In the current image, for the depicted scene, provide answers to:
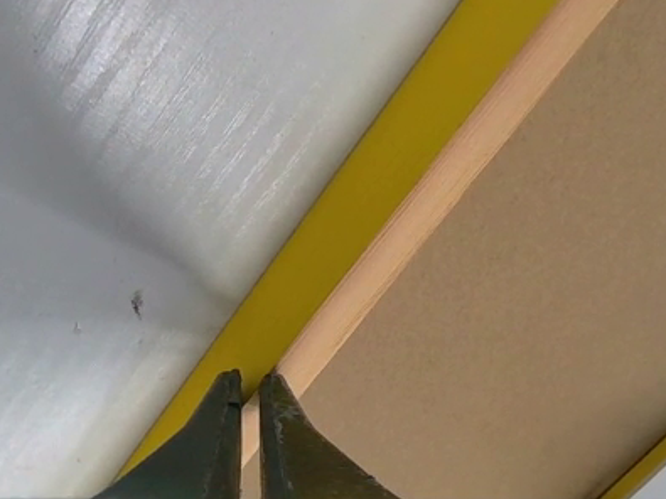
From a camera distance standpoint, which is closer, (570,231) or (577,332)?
(570,231)

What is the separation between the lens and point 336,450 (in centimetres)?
9.6

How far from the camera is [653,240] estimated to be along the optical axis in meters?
0.22

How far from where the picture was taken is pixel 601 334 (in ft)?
0.79

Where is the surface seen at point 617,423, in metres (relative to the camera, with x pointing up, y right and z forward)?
(-0.080, 0.129, 0.309)

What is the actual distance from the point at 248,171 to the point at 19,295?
49 millimetres

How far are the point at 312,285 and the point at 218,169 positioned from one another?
0.03 metres

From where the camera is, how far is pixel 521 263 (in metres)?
0.19

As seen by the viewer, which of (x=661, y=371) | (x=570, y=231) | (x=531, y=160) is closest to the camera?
(x=531, y=160)

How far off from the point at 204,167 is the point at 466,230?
0.234ft

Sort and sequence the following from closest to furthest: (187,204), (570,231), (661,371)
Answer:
(187,204), (570,231), (661,371)

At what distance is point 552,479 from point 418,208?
8.72 inches

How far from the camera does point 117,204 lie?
0.12 m

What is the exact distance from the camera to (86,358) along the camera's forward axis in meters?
0.13

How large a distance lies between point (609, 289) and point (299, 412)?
0.14 m

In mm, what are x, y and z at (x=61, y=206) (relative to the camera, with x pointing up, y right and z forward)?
(8, -47, 112)

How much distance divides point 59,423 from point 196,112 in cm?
7.6

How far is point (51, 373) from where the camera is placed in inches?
5.13

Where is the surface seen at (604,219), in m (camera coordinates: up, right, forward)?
(0.008, 0.075, 0.196)

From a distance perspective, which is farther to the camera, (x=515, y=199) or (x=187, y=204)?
(x=515, y=199)

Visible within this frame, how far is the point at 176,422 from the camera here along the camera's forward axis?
15.2 centimetres

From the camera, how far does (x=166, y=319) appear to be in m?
0.14

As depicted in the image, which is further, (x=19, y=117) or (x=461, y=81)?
(x=461, y=81)
